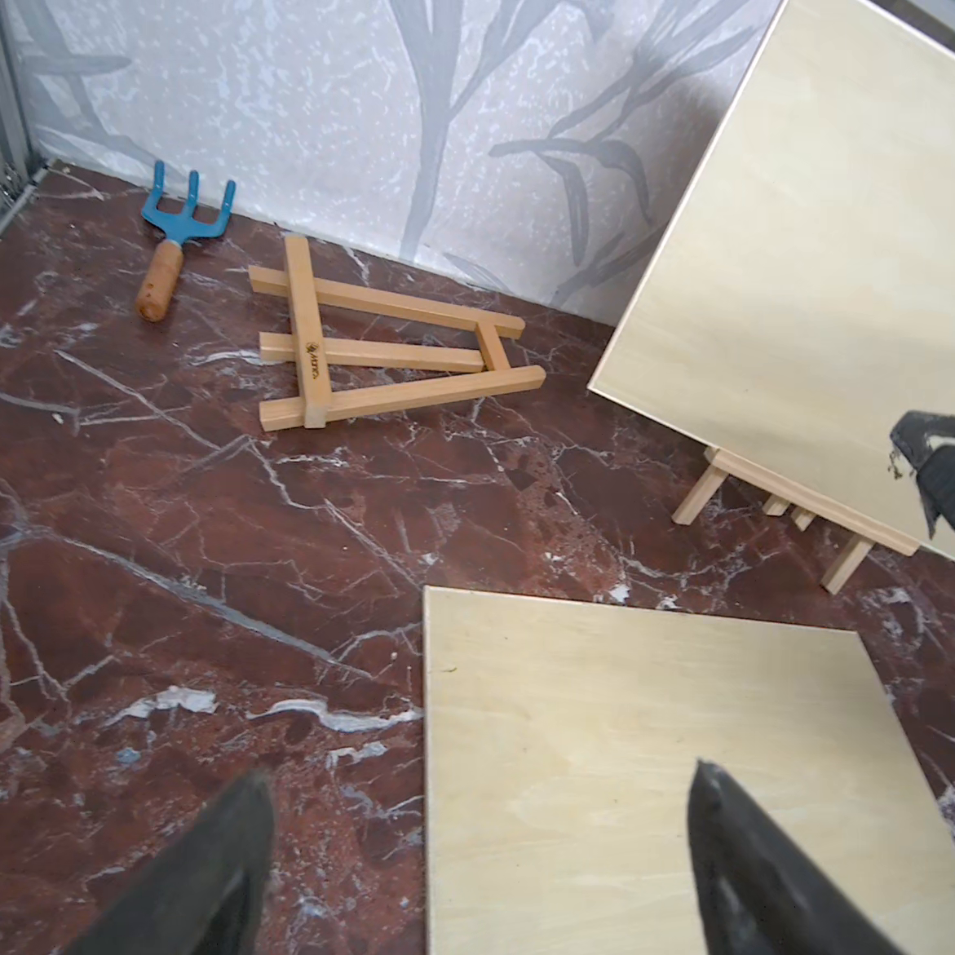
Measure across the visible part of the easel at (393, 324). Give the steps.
True size ≈ 25.6 cm
Opposite edges: (260, 334), (513, 316)
Apparent size = √((513 - 260)² + (334 - 316)²) = 254 px
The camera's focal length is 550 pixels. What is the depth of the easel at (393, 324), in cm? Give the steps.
Depth = focal length × true size / apparent size = 550 × 25.6 / 254 = 55.4 cm
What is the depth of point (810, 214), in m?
0.420
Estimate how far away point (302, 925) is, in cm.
28.5
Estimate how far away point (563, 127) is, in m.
0.576
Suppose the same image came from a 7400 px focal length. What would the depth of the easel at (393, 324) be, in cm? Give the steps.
Depth = focal length × true size / apparent size = 7400 × 25.6 / 254 = 745.8 cm
